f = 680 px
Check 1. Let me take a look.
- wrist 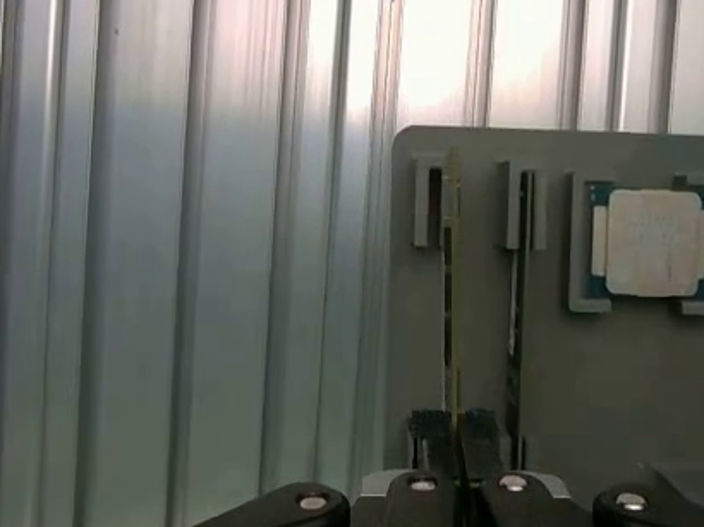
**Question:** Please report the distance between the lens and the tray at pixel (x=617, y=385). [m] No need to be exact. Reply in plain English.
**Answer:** Roughly 0.28 m.

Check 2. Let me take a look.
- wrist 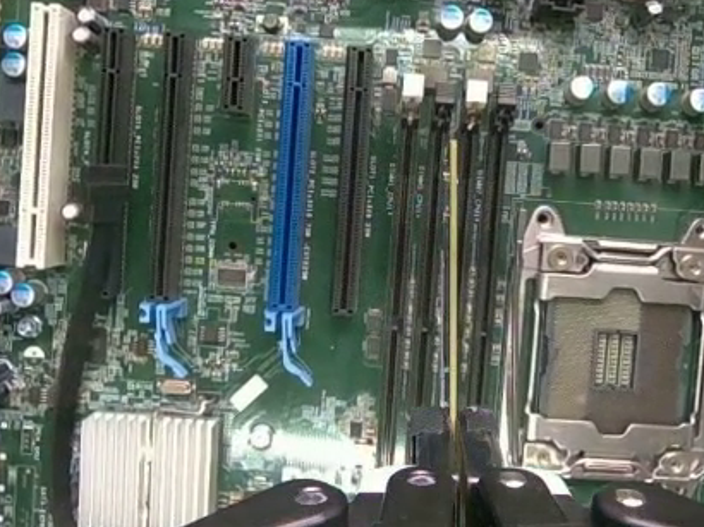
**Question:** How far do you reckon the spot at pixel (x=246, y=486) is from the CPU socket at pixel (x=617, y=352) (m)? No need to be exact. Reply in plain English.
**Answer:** Around 0.14 m, point to point.

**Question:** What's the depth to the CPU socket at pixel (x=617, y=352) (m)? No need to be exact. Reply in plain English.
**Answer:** Its depth is about 0.23 m.

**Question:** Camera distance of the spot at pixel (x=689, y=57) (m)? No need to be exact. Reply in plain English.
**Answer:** The depth is 0.22 m.

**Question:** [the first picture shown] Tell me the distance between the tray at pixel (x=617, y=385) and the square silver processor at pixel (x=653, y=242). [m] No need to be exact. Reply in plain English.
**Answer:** About 0.06 m, straight-line.

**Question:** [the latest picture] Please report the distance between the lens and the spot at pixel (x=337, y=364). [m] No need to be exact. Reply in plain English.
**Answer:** Around 0.24 m.

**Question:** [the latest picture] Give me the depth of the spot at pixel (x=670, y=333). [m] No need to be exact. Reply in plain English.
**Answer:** Around 0.23 m.

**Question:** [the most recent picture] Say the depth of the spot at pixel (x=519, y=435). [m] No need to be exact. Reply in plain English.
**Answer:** I'd say 0.24 m.

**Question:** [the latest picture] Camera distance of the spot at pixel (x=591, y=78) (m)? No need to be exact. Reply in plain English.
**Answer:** Depth: 0.23 m.

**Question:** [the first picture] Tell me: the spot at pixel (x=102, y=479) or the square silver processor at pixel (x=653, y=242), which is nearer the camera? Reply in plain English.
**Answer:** The closer one is the square silver processor at pixel (x=653, y=242).

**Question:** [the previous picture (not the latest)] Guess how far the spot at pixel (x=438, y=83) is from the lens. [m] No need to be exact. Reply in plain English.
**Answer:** Approximately 0.28 m.

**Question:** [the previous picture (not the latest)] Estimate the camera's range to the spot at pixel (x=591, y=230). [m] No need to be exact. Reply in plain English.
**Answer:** About 0.27 m.

